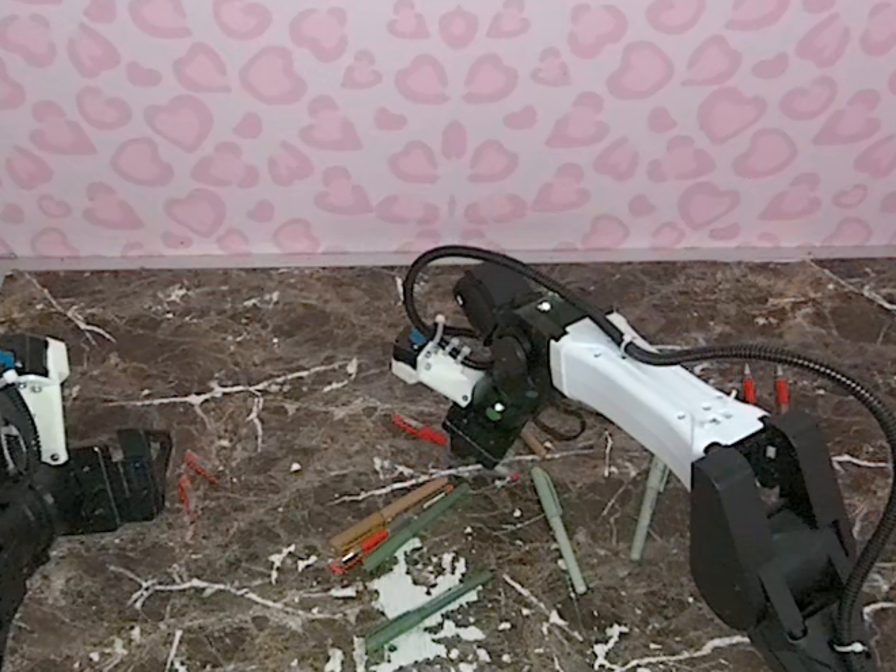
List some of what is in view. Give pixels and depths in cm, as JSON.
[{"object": "red pen in cluster", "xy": [348, 561], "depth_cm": 97.2}, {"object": "green pen in cluster", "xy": [414, 526], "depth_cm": 99.5}, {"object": "green pen", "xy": [545, 483], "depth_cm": 102.5}, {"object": "green pen front", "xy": [479, 580], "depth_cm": 96.0}, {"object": "brown pen in cluster", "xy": [444, 485], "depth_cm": 102.3}]
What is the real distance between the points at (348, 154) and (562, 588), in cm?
53.1
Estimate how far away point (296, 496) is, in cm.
102.7
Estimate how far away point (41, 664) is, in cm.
91.6
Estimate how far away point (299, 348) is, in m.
1.15
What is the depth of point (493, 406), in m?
0.93
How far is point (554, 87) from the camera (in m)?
1.09
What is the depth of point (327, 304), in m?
1.19
